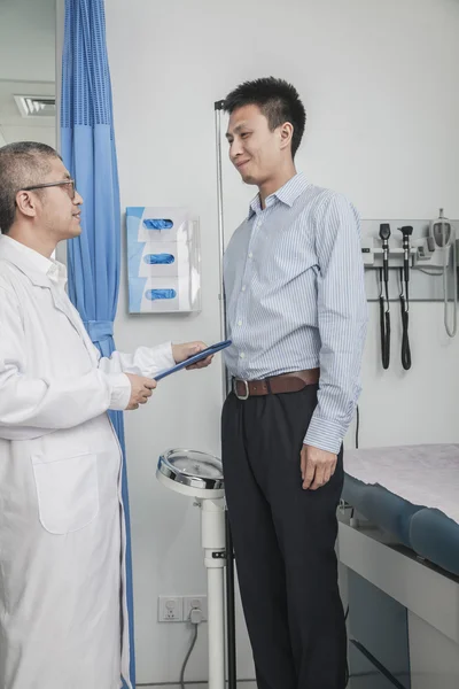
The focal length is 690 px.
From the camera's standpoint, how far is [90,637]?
5.10 ft

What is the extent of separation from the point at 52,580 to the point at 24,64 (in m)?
2.30

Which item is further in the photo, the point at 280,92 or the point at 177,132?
the point at 177,132

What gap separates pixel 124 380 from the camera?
1675 millimetres

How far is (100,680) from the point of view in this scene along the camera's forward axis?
1.56 metres

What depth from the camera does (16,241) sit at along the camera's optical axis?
5.76ft

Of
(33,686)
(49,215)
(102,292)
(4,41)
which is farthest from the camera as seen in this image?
(4,41)

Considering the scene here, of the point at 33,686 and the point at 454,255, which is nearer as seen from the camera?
the point at 33,686

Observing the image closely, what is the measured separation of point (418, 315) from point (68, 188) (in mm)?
1541

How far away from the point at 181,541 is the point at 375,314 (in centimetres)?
115

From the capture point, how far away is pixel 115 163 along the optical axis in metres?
2.44

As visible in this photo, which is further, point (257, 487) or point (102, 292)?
point (102, 292)

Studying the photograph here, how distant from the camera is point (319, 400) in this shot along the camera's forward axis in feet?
5.04

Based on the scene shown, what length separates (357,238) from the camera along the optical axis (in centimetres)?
162

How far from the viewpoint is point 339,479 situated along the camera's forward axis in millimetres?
1611

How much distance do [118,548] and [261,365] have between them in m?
0.57

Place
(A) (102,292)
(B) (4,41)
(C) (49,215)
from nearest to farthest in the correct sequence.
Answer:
(C) (49,215), (A) (102,292), (B) (4,41)

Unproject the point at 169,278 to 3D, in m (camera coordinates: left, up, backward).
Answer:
(0.23, 0.25, -2.60)

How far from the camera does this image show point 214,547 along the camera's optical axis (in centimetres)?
184

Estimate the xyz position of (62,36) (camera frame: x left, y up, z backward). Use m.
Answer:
(0.64, 1.18, -2.66)

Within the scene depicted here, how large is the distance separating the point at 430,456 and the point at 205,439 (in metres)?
0.85

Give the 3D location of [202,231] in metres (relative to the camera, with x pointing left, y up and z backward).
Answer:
(0.10, 0.44, -2.68)

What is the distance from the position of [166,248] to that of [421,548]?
1517mm
